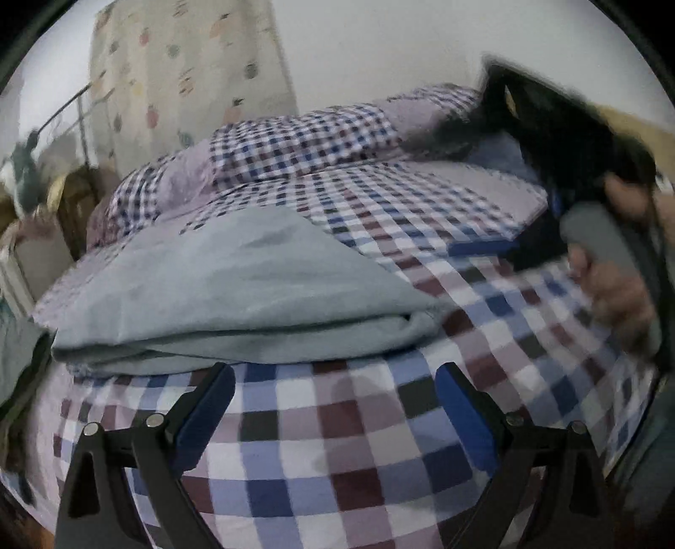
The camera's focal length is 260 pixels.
### Distance of pixel (x=328, y=90) from the lens? Use cm.
101 cm

### Along the viewing direction, how far away is pixel (x=517, y=188)? Use cm.
56 cm

### What is the depth value of pixel (x=286, y=161)? Use cm.
78 cm

### How far is pixel (x=514, y=165) from me, looking through this camera? Use cm.
67 cm

